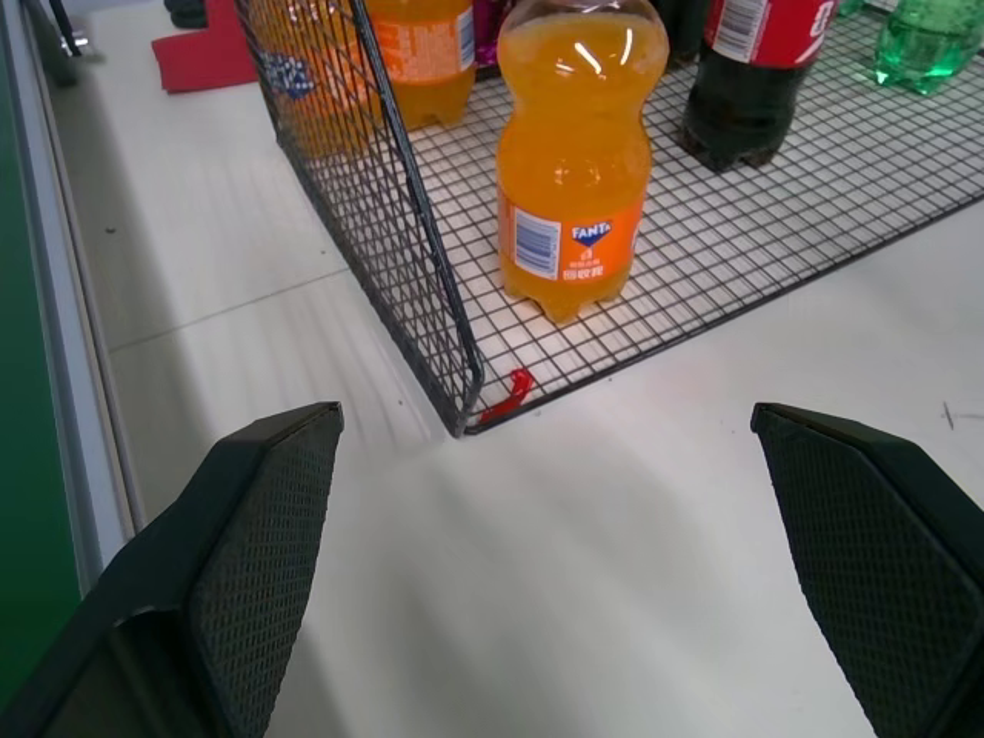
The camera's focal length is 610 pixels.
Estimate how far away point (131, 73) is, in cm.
43.1
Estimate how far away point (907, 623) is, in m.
0.065
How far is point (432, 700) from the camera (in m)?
0.191
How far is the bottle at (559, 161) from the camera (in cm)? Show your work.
Actual span ~ 6.1 cm
Endpoints: (497, 161), (652, 163)
Apparent span = sqrt((652 - 497)**2 + (163 - 161)**2) = 155 px
Depth = focal length * actual span / apparent span = 610 * 6.1 / 155 = 24.0 cm
